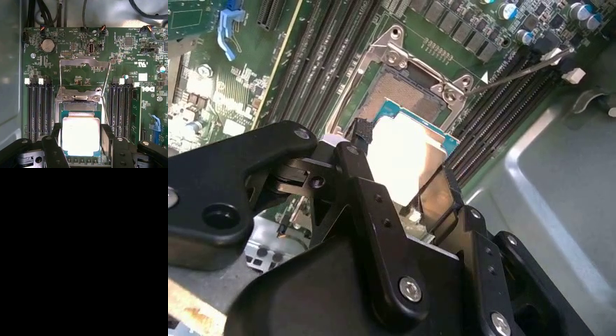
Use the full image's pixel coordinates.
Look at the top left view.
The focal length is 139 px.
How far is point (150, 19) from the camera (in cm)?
21.8
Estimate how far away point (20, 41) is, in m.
0.208
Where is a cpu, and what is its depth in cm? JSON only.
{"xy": [81, 127], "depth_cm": 15.0}
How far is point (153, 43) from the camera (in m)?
0.207
